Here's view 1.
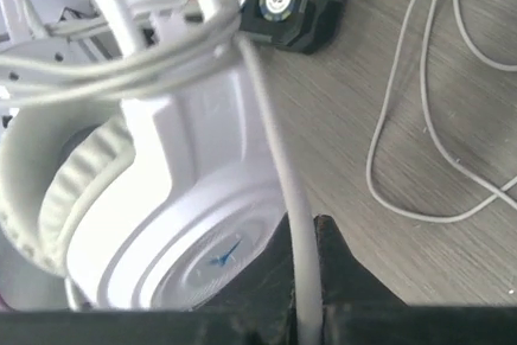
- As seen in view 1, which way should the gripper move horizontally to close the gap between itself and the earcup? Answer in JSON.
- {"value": "left"}
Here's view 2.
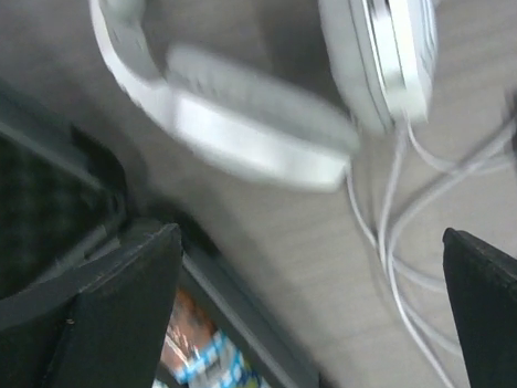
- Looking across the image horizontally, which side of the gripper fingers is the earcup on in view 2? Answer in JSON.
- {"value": "right"}
